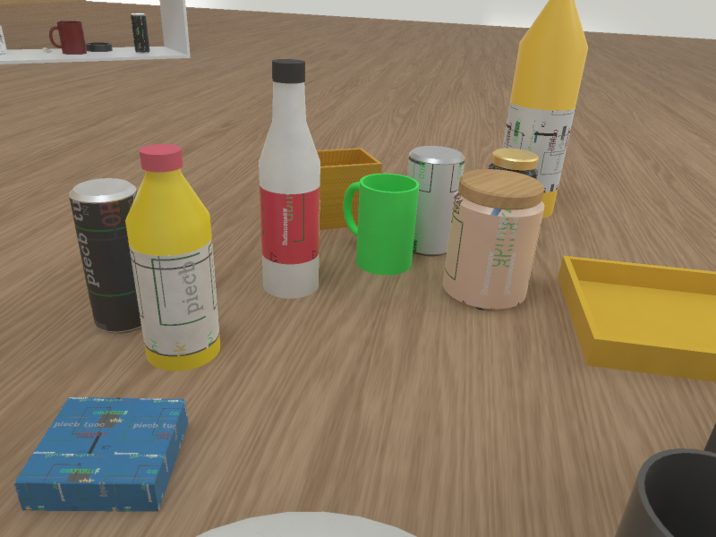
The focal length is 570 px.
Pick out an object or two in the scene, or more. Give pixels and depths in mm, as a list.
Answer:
- bottle (289,190): 539 mm
- can (434,195): 658 mm
- jar (492,238): 546 mm

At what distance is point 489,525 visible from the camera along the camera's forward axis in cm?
35.6

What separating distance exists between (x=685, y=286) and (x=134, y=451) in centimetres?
58.5

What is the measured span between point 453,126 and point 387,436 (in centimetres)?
103.1

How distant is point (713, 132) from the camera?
1398mm

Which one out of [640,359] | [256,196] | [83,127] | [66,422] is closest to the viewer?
[66,422]

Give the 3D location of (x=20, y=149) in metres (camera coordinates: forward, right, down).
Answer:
(1.018, -0.606, -0.214)

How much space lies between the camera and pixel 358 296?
23.74 inches

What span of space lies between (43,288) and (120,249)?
0.165m

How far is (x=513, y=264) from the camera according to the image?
1.835ft

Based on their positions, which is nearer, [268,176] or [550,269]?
[268,176]

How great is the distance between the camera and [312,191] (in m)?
0.552

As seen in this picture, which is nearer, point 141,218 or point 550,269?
point 141,218

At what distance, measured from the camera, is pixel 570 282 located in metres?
0.602

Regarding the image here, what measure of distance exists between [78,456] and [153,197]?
18.4 cm

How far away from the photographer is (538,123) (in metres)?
0.764

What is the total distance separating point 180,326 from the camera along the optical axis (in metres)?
0.459

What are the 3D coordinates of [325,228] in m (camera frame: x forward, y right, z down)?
(0.757, -0.044, -0.053)
